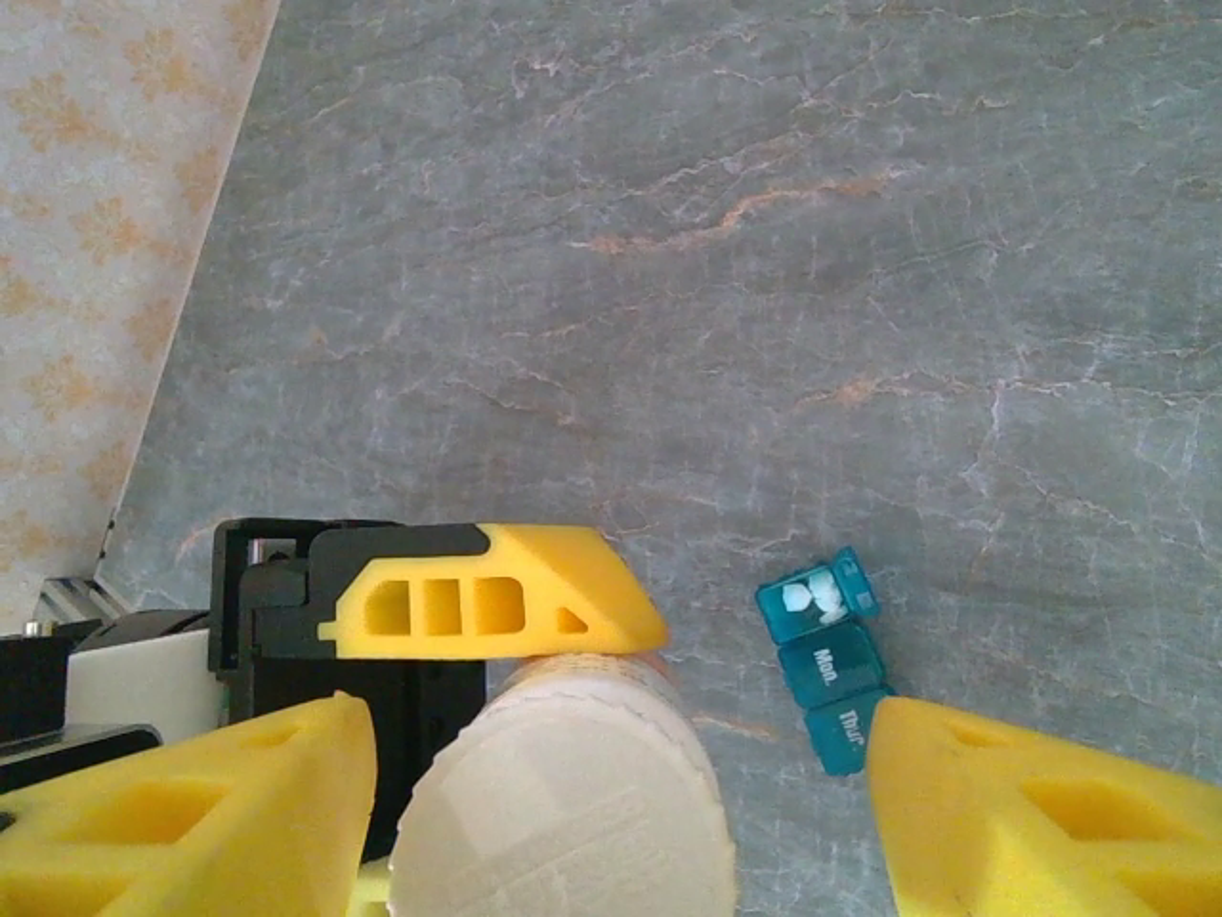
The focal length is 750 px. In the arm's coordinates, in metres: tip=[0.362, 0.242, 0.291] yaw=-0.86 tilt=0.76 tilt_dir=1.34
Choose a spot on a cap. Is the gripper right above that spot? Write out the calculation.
Cap: pixel (573, 801)
Where the gripper would land: (626, 731)
Error right in the image ~ -0.006 m
Error up in the image ~ -0.008 m
Image right, in the arm's axes = (cos(yaw), sin(yaw)) = (cos(-0.86), sin(-0.86)) = (0.652, -0.758)
Image up, in the arm's axes = (-sin(yaw), cos(yaw)) = (0.758, 0.652)
Move = error right * image right + error up * image up = -0.006 * (0.652, -0.758) + (-0.008) * (0.758, 0.652) = (-0.010, -0.001) m
Goal = tip + move = (0.362, 0.242) + (-0.010, -0.001) = (0.352, 0.241) m
Distance to move = sqrt((-0.010)**2 + (-0.001)**2) = 0.010 m
Lined up (within 0.02 m)? 0.010 < 0.02, so yes
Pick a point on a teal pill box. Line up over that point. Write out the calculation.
Teal pill box: pixel (827, 658)
Where the gripper would land: (626, 731)
Error right in the image ~ -0.036 m (as if seen from straight overhead; perspective puts the point's pixel right of the landing spot)
Error up in the image ~ -0.022 m (as if seen from straight overhead; perspective puts the point's pixel above the landing spot)
Image right, in the arm's axes = (cos(yaw), sin(yaw)) = (cos(-0.86), sin(-0.86)) = (0.652, -0.758)
Image up, in the arm's axes = (-sin(yaw), cos(yaw)) = (0.758, 0.652)
Move = error right * image right + error up * image up = -0.036 * (0.652, -0.758) + (-0.022) * (0.758, 0.652) = (-0.040, 0.013) m
Goal = tip + move = (0.362, 0.242) + (-0.040, 0.013) = (0.322, 0.255) m
Distance to move = sqrt((-0.040)**2 + 0.013**2) = 0.042 m
Already lined up (within 0.02 m)? 0.042 >= 0.02, so no
